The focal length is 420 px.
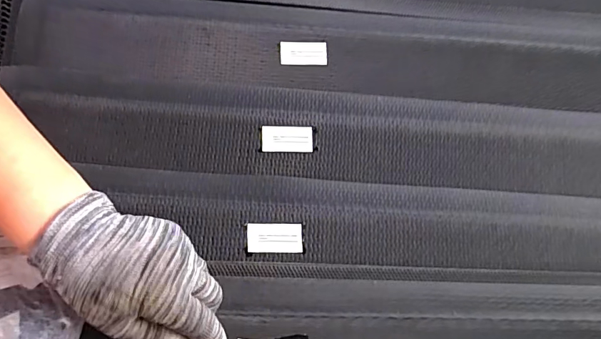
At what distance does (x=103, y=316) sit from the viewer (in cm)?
27.1

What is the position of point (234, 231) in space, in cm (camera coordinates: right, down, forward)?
(-6.1, 5.7, 38.1)

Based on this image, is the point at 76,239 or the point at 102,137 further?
the point at 102,137

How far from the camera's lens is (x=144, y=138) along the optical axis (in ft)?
1.33

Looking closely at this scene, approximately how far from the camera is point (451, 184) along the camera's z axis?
419 millimetres

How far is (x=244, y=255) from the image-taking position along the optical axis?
377 mm

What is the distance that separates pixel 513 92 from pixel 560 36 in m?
0.09

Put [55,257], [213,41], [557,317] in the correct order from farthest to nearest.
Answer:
[213,41] > [557,317] > [55,257]

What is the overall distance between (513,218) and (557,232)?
0.04 meters

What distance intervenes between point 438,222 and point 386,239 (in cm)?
5.3

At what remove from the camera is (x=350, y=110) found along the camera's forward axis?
17.01 inches

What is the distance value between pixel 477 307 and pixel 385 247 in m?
0.09

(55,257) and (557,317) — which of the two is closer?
(55,257)

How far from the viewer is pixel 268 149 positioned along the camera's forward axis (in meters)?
0.41

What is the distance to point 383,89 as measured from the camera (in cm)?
44.9

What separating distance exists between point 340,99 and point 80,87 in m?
0.26

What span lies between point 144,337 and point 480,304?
27.7 centimetres

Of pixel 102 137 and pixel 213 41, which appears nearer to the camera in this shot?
pixel 102 137

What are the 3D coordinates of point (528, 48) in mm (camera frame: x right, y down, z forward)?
(247, -131, 466)

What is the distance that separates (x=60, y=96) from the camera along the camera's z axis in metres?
0.40

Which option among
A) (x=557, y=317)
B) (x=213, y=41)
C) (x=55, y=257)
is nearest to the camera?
(x=55, y=257)

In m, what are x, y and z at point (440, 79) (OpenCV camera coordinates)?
(0.149, -0.096, 0.455)

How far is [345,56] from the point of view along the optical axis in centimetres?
45.7
